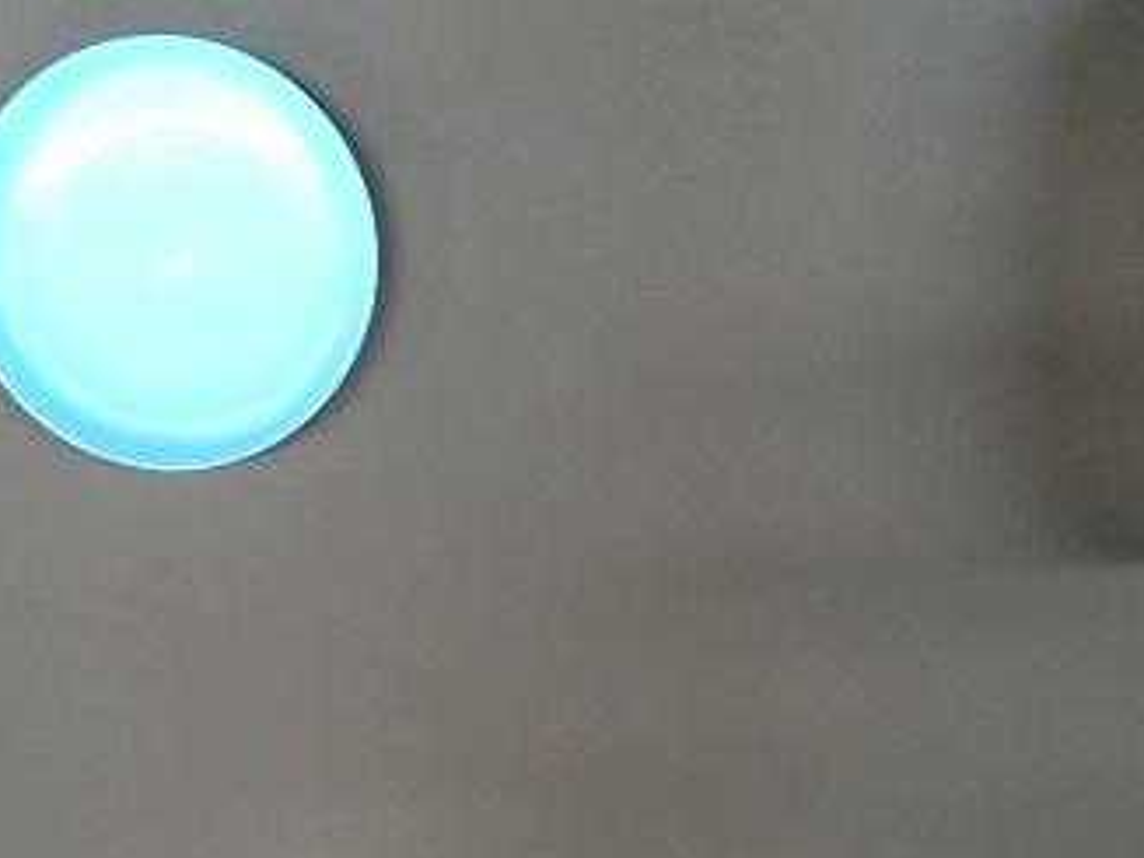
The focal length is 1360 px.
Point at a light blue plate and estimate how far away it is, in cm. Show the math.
Position in the image: (162, 204)
Edges: (166, 36), (166, 467)
Apparent size = 467 − 36 = 431 px
Actual size ≈ 18.4 cm
Depth = focal length × actual size / apparent size = 1360 × 18.4 / 431 = 58.1 cm
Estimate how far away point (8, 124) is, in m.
0.575
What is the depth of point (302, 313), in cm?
59.6
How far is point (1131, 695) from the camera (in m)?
0.620
